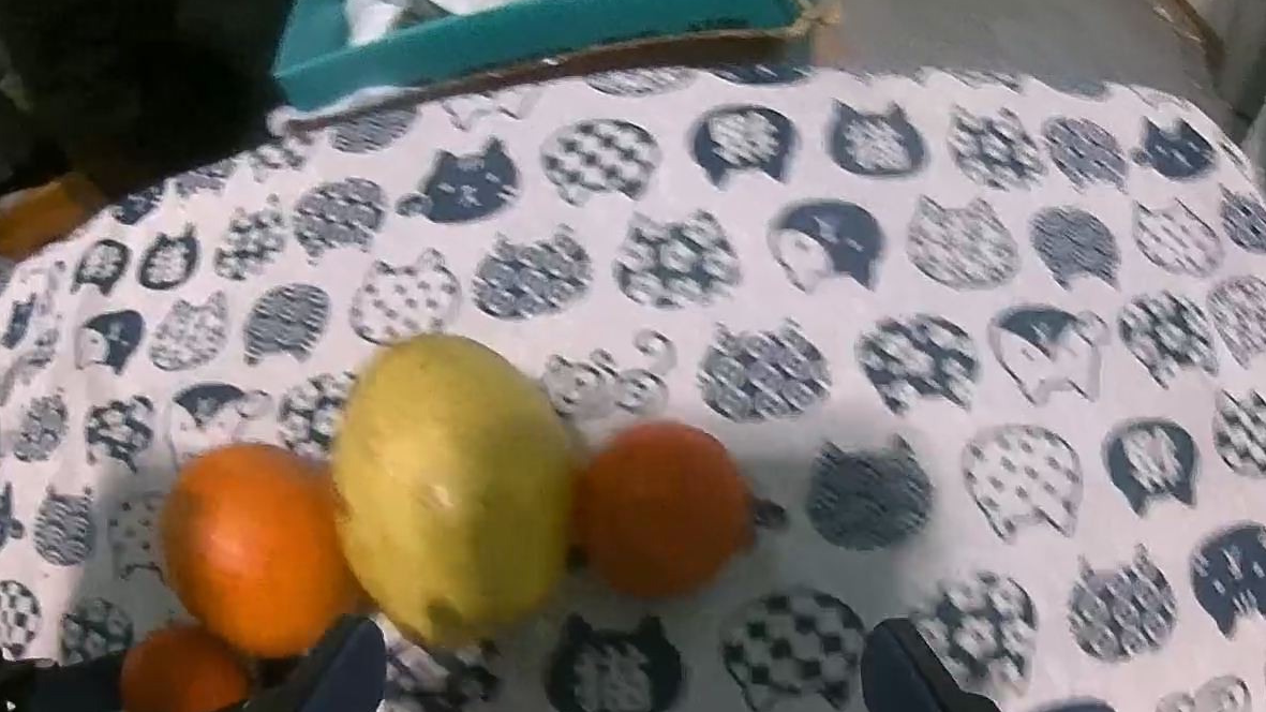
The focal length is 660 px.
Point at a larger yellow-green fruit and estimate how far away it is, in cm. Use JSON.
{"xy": [450, 459], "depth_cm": 13.9}
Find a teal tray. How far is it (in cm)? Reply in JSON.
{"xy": [319, 68], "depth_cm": 32.7}
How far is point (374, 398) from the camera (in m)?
0.148
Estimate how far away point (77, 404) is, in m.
0.215
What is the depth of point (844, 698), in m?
0.165
